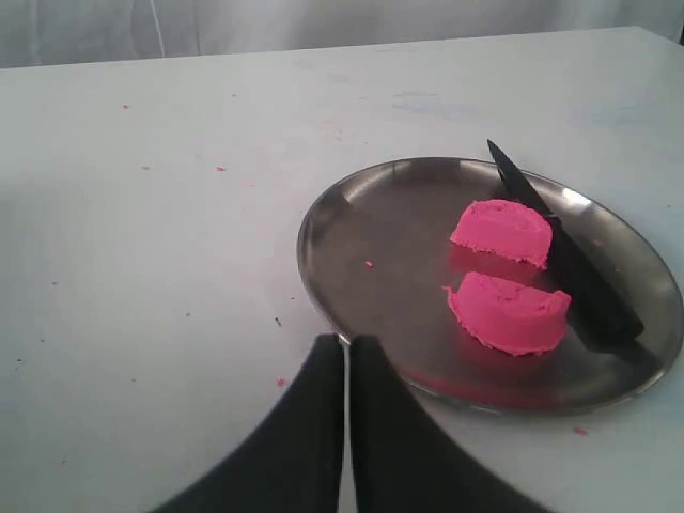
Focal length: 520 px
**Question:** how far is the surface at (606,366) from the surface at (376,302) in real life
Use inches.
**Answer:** About 5.5 in, straight-line.

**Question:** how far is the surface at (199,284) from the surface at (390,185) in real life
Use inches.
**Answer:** About 7.5 in, straight-line.

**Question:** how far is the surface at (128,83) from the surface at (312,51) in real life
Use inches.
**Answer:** About 9.9 in, straight-line.

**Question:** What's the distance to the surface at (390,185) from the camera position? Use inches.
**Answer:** The surface at (390,185) sits about 18.1 in away.

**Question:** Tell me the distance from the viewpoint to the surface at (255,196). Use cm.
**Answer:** Roughly 44.2 cm from the viewpoint.

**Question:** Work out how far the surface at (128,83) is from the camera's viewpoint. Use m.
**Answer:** I'd estimate 0.600 m.

